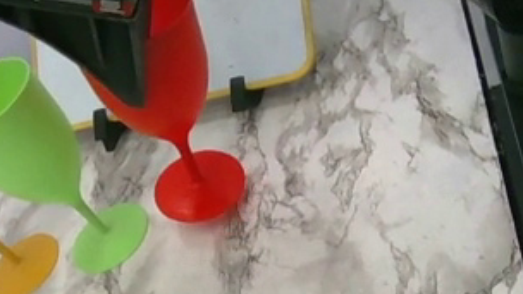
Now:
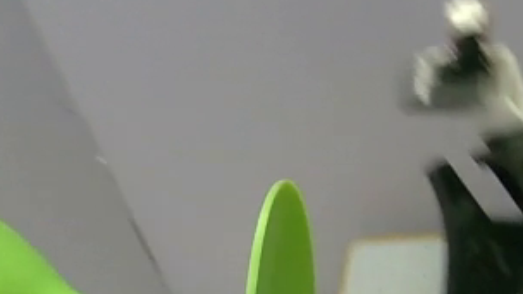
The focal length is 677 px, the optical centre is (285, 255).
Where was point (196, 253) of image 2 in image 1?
out of view
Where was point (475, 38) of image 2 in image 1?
moved
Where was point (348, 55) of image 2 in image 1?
out of view
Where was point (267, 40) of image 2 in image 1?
out of view
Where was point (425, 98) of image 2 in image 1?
out of view
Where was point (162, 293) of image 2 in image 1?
out of view
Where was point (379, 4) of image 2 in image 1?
out of view
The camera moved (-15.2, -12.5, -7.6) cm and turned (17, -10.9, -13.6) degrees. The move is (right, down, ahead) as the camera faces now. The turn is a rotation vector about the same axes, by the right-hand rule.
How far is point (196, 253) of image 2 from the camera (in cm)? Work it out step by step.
Same point in image 1: out of view, so can't triangulate
Estimated depth: about 102.1 cm
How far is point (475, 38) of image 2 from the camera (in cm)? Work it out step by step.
Same point in image 1: it moved, so can't triangulate
Estimated depth: about 33.2 cm
